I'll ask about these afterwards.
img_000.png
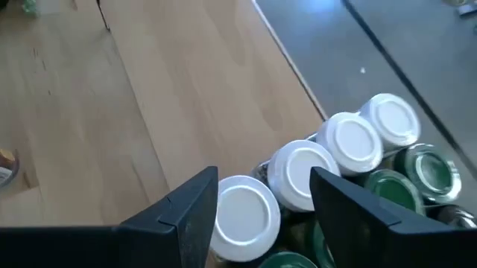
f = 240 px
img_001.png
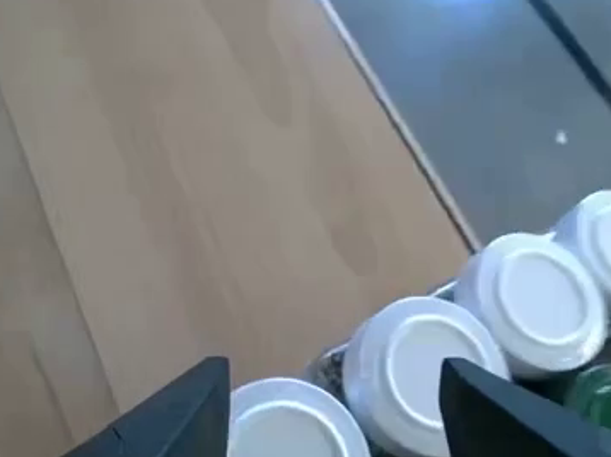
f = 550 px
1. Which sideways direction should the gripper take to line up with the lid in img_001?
Right
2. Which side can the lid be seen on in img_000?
Right
